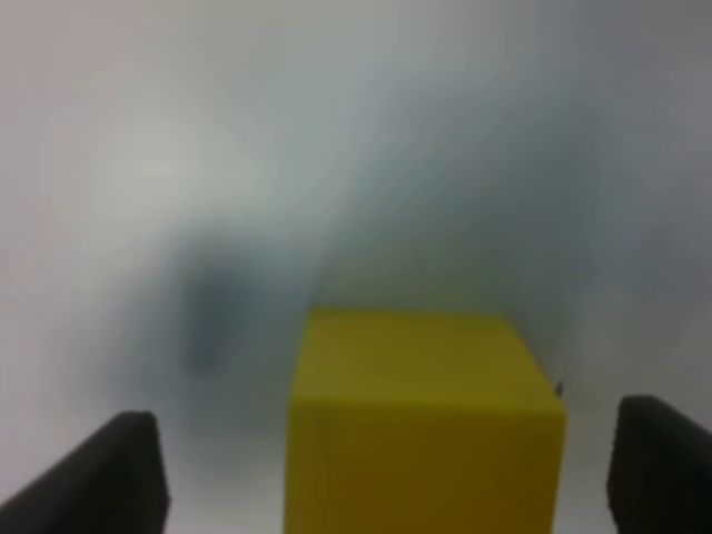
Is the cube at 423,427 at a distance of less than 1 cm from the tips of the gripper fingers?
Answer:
no
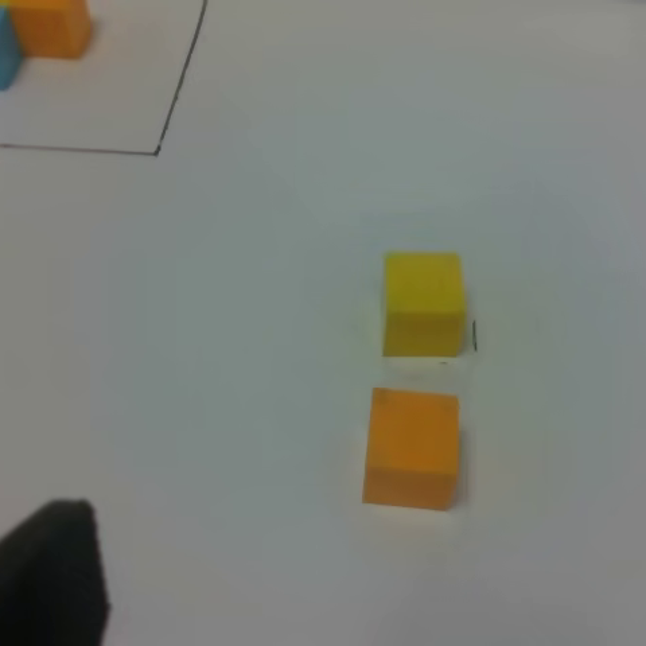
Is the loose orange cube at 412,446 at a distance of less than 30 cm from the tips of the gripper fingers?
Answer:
yes
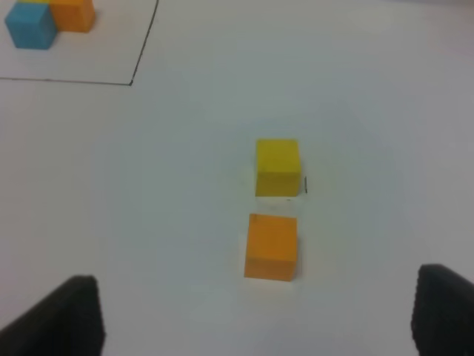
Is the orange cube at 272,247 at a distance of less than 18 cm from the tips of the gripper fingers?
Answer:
no
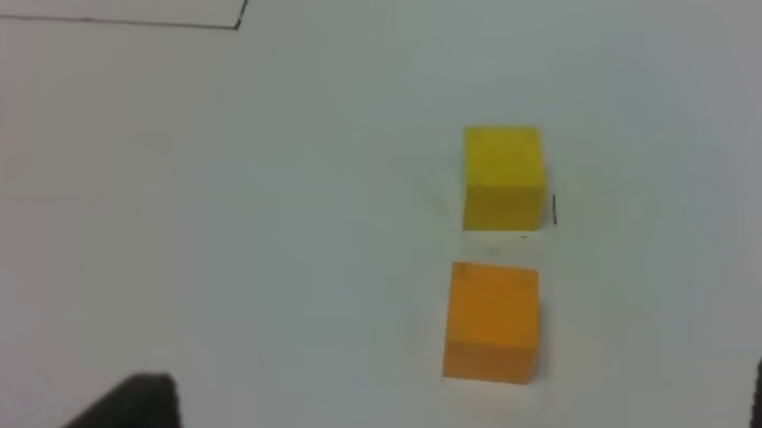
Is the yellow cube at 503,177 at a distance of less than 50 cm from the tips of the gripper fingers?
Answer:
yes
